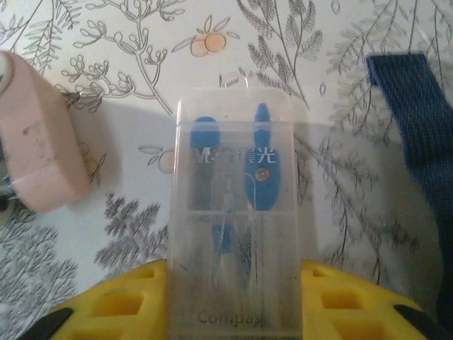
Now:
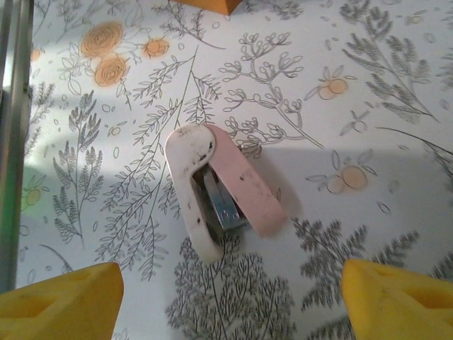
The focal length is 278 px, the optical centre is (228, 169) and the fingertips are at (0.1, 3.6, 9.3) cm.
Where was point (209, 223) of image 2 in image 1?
out of view
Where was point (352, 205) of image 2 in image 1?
[179, 189]
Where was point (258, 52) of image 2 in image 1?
out of view
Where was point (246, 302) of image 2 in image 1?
[20, 285]
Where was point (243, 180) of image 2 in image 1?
[25, 135]
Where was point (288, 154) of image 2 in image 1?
[129, 115]
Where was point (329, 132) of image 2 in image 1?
[185, 96]
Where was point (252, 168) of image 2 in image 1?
[43, 121]
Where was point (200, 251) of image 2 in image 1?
out of view
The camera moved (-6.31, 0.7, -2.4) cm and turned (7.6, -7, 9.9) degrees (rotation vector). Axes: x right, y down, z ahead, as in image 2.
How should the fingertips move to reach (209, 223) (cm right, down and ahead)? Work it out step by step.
Same point in image 1: out of view, so can't triangulate
Depth: about 12.5 cm
Right of the camera = (x - centre x) * depth / focal length = (209 - 228) * 12.5 / 278 = -0.9 cm
Down from the camera = (y - centre y) * depth / focal length = (223 - 169) * 12.5 / 278 = 2.4 cm
Offset = (right, down, depth) - fingertips = (-0.9, 2.4, 12.5) - (0.1, 3.6, 9.3) = (-1.0, -1.2, 3.2) cm
Would closing now pinch that exact spot? no
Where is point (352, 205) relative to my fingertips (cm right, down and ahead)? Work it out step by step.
Same point in image 1: (179, 189)
Lens distortion: small
Corrected for the turn = (179, 189) rotated by (-7.6, 7, -9.9) degrees = (220, 231)
Shift in x = 220 - 352 = -132 px
Pixels from centre = 220 - 228 = -8 px
Depth = (focal length * move right - pixels from centre * move ahead) / shift = (278 * (-6.31) - (-8) * (-2.4)) / (-132) = (-1754.18 - 19.2) / (-132) = -1773.38 / (-132) = 13.4 cm
Right of the camera = (x - centre x) * depth / focal length = (352 - 228) * 13.4 / 278 = 6.0 cm
Down from the camera = (y - centre y) * depth / focal length = (205 - 169) * 13.4 / 278 = 1.7 cm
Offset = (right, down, depth) - fingertips = (6.0, 1.7, 13.4) - (0.1, 3.6, 9.3) = (5.9, -1.9, 4.1) cm
Would closing now pinch that exact spot? no
